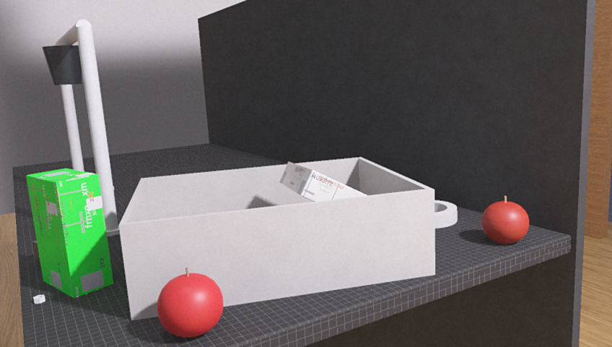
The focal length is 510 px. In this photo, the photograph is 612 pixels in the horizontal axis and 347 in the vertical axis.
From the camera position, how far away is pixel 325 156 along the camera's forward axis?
145.5 centimetres

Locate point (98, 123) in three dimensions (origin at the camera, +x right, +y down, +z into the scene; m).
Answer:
(-0.378, -0.090, 0.934)

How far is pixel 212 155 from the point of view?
75.57 inches

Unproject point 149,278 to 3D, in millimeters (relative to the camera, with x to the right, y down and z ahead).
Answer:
(-188, 127, 618)

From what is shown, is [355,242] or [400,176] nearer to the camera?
[355,242]

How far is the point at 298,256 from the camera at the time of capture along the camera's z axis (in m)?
0.656

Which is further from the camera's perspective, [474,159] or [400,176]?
[474,159]

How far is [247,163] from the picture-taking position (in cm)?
169.8

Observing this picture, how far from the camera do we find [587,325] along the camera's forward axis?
2.068 meters

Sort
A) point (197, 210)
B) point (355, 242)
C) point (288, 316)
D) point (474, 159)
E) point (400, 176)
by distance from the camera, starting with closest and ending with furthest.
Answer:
point (288, 316), point (355, 242), point (400, 176), point (197, 210), point (474, 159)

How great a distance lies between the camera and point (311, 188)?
0.688 m

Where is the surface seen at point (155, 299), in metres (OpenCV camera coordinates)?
(-0.183, 0.153, 0.624)

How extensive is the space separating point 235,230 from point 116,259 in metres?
0.318

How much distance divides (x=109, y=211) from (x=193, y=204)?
0.181 meters

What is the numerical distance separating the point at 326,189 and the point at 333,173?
26.4cm

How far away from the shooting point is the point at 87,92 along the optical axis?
3.026 feet

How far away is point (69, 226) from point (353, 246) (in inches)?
14.92

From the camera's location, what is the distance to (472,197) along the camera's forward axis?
3.283 ft

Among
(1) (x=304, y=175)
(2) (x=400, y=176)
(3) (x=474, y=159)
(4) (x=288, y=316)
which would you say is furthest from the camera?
(3) (x=474, y=159)

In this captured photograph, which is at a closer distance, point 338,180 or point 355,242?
point 355,242

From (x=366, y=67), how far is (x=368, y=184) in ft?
1.371

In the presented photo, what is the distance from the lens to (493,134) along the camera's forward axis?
0.935 metres

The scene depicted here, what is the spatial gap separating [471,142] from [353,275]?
44.1 centimetres
